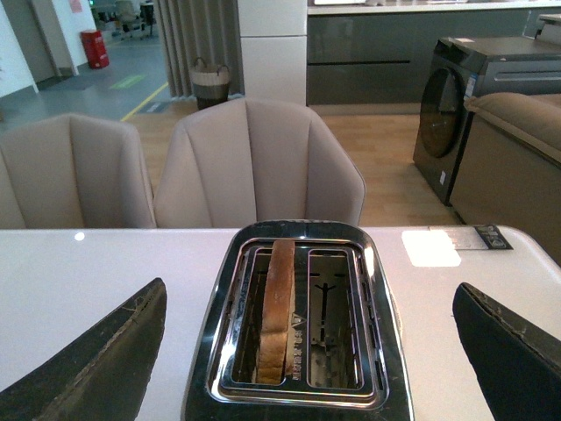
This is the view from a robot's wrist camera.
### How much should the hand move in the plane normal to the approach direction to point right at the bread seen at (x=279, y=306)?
0.009 m to the left, 0.106 m down

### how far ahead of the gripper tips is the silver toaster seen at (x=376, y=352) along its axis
0.094 m

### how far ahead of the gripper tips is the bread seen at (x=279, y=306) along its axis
0.101 m

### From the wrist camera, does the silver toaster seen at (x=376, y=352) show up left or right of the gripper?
Right

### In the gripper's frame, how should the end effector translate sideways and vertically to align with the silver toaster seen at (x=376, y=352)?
0.062 m to the right, 0.145 m down

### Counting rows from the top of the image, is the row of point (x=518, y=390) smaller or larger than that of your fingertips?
Larger

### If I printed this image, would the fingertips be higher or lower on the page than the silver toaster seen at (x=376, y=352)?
Higher

